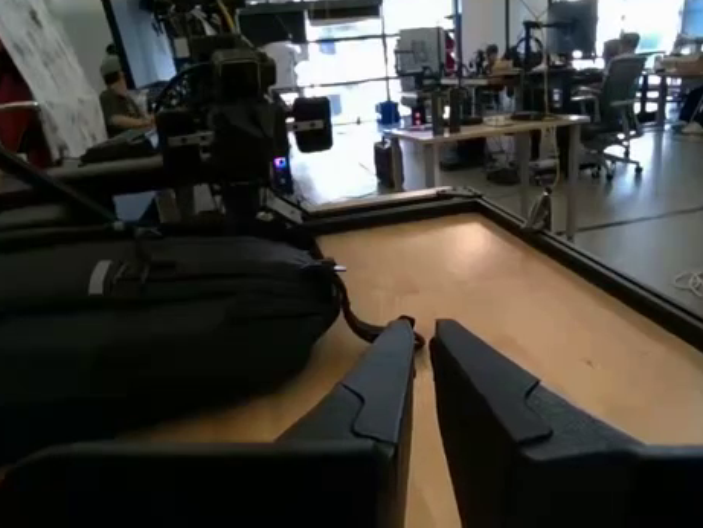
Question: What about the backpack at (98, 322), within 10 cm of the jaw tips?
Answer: no

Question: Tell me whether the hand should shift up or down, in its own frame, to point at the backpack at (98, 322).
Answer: down

